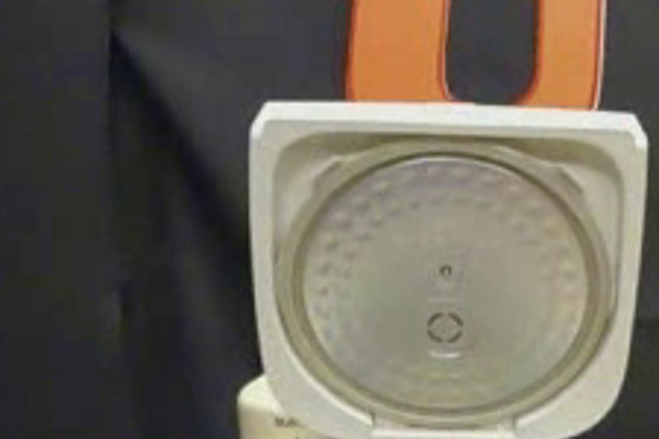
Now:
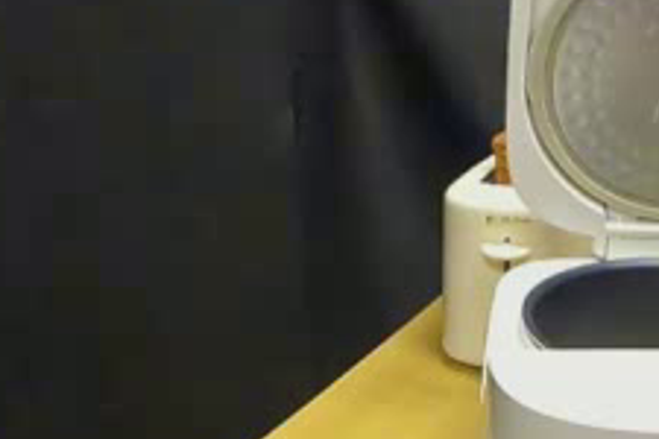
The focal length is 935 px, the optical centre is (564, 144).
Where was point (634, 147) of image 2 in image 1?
[393, 357]
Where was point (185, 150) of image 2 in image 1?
[12, 334]
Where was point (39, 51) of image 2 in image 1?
out of view
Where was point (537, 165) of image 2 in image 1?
[296, 376]
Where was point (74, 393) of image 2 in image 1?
out of view
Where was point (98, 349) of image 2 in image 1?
out of view
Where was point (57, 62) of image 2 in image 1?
out of view
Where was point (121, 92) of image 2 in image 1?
out of view
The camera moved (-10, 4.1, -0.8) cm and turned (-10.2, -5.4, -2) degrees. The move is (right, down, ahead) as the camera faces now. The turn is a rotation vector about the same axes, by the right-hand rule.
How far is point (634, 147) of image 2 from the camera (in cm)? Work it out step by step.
Same point in image 1: (393, 357)
Lens distortion: too large to triangulate
Depth by eye ≈ 60.0 cm
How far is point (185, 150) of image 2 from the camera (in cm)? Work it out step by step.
Same point in image 1: (12, 334)
Lens distortion: too large to triangulate
Depth by eye ≈ 88.5 cm
